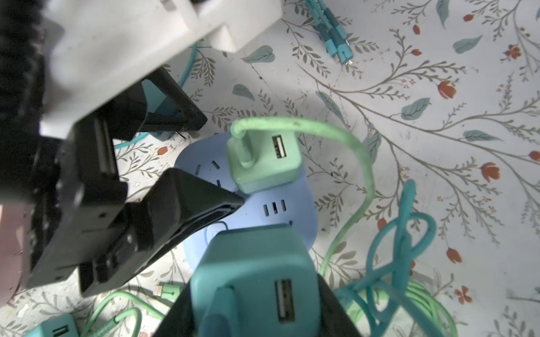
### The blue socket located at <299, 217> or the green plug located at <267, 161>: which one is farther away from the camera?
The blue socket

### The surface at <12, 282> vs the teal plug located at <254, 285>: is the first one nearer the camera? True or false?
False

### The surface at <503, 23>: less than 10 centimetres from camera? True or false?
False

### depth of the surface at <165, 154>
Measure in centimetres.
20 centimetres

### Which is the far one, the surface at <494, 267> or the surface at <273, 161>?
The surface at <494, 267>

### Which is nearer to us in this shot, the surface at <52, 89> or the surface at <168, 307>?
The surface at <52, 89>

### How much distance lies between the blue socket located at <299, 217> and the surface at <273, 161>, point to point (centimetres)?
5 centimetres

